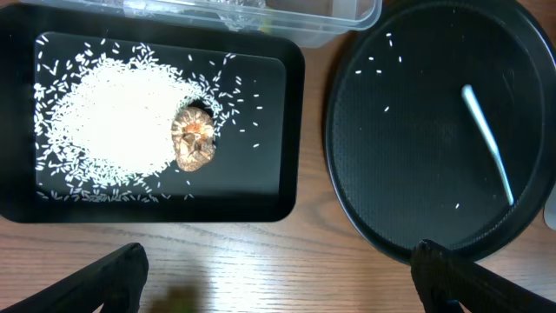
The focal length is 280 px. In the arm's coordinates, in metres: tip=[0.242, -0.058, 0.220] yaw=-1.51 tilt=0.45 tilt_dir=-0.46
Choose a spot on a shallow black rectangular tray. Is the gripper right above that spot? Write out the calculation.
Shallow black rectangular tray: pixel (244, 186)
Spot straight below the gripper: (232, 172)
Error right in the image ≈ 0.013 m
Error up in the image ≈ -0.016 m
Image right, in the arm's axes = (cos(yaw), sin(yaw)) = (cos(-1.51), sin(-1.51)) = (0.061, -0.998)
Image up, in the arm's axes = (-sin(yaw), cos(yaw)) = (0.998, 0.061)
Move = error right * image right + error up * image up = 0.013 * (0.061, -0.998) + (-0.016) * (0.998, 0.061) = (-0.015, -0.014) m
New position = tip + move = (0.242, -0.058) + (-0.015, -0.014) = (0.227, -0.072) m
Distance to move = sqrt((-0.015)^2 + (-0.014)^2) = 0.021 m
Lined up (within 0.02 m)? 0.021 >= 0.02, so no
